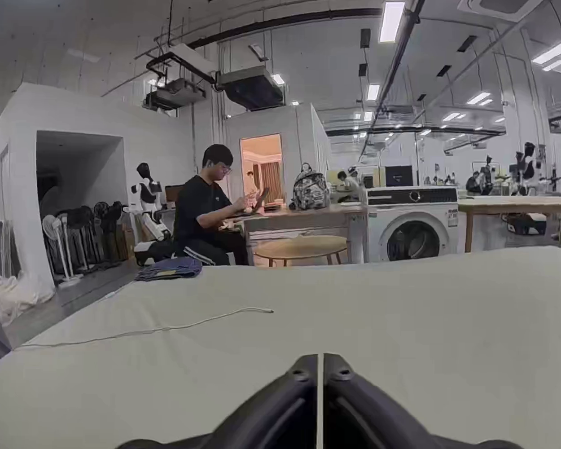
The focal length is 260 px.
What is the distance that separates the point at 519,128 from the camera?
4.132m

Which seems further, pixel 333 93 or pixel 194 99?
pixel 333 93

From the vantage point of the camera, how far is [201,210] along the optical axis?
68.14 inches

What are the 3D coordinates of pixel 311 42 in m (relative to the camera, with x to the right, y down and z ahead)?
(0.712, -5.340, 6.288)

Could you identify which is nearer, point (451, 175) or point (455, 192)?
point (455, 192)

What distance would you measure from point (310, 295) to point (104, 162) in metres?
5.622

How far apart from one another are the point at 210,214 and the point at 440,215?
1.473 meters

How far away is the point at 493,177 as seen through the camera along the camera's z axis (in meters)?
4.904

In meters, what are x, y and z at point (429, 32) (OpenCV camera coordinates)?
(3.919, -5.575, 5.054)

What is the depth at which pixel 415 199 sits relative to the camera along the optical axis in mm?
1376

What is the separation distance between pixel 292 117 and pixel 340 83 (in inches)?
129.98

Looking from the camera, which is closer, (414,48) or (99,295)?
(99,295)

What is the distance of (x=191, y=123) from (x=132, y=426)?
6.963 m

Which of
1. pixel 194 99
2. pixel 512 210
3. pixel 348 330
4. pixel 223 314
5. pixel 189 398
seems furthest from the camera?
pixel 194 99

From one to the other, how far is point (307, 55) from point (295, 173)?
4081 mm

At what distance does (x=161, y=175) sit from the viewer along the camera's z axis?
5420 millimetres

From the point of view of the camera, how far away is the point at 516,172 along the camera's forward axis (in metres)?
3.348

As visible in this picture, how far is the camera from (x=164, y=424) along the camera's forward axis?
0.287 m

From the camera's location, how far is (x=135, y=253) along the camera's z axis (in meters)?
3.564

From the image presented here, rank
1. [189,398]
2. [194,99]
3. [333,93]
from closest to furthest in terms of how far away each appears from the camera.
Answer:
1. [189,398]
2. [194,99]
3. [333,93]

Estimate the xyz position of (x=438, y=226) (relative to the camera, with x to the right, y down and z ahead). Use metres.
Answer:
(0.967, -0.003, 1.369)

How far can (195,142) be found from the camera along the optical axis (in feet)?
20.490

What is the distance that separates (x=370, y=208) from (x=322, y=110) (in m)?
8.292
